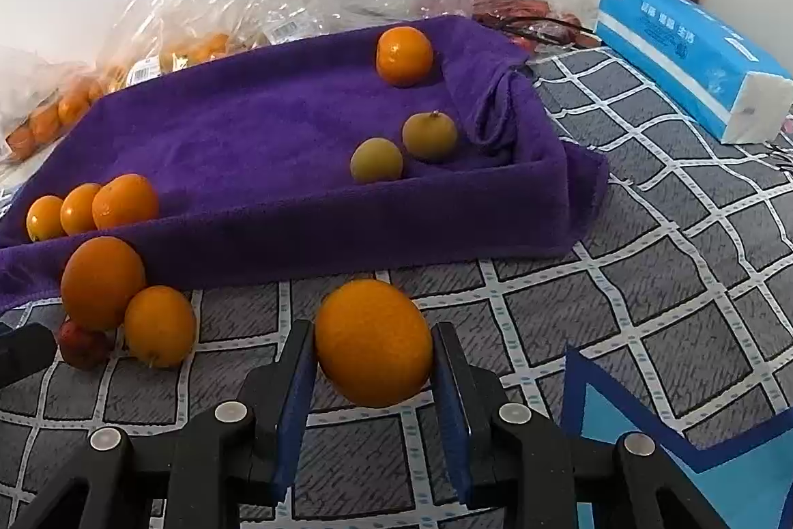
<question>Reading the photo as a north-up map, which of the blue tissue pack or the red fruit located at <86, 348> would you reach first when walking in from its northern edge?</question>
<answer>The blue tissue pack</answer>
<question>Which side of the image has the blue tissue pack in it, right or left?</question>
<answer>Right</answer>
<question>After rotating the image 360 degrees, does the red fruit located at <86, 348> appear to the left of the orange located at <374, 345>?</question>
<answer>Yes</answer>
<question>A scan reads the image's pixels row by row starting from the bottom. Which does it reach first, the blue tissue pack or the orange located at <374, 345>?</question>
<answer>The orange</answer>
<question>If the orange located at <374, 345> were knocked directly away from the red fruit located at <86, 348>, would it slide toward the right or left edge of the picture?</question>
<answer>Right</answer>
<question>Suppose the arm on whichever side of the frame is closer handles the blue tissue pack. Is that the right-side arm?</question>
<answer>Yes</answer>
